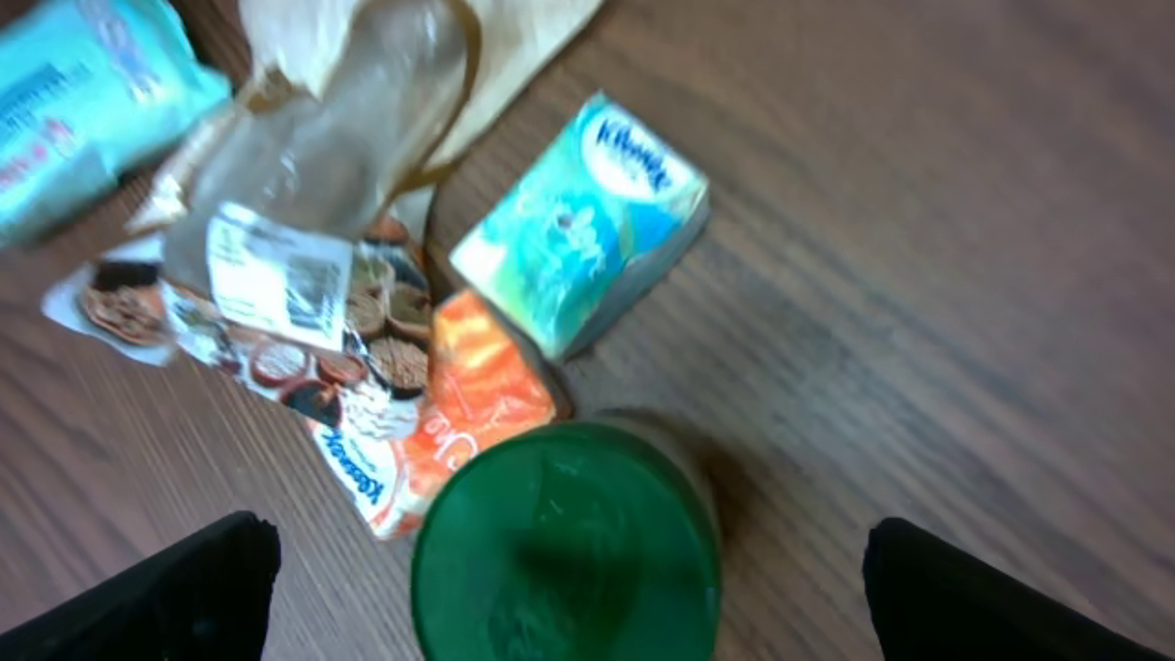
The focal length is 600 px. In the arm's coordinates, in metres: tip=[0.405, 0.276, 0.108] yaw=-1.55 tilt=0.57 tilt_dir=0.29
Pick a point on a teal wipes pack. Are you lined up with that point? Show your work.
Teal wipes pack: at (107, 89)
Going straight down, the gripper lands at: (601, 517)
Gap right in the picture ≈ -0.214 m
Gap up in the picture ≈ 0.145 m
Picture right, in the arm's axes = (cos(yaw), sin(yaw)) = (cos(-1.55), sin(-1.55)) = (0.021, -1.000)
Picture up, in the arm's axes = (-sin(yaw), cos(yaw)) = (1.000, 0.021)
Move = gap right × picture right + gap up × picture up = -0.214 × (0.021, -1.000) + 0.145 × (1.000, 0.021) = (0.141, 0.217) m
New position = tip + move = (0.405, 0.276) + (0.141, 0.217) = (0.546, 0.493) m
Length of the move = √(0.141² + 0.217²) = 0.259 m
Lined up (within 0.02 m)? 0.259 ≥ 0.02, so no
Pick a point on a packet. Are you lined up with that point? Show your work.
Packet: at (597, 221)
Going straight down, the gripper lands at: (601, 517)
Gap right in the picture ≈ -0.009 m
Gap up in the picture ≈ 0.076 m
Picture right, in the arm's axes = (cos(yaw), sin(yaw)) = (cos(-1.55), sin(-1.55)) = (0.021, -1.000)
Picture up, in the arm's axes = (-sin(yaw), cos(yaw)) = (1.000, 0.021)
Move = gap right × picture right + gap up × picture up = -0.009 × (0.021, -1.000) + 0.076 × (1.000, 0.021) = (0.076, 0.011) m
New position = tip + move = (0.405, 0.276) + (0.076, 0.011) = (0.481, 0.287) m
Length of the move = √(0.076² + 0.011²) = 0.077 m
Lined up (within 0.02 m)? 0.077 ≥ 0.02, so no
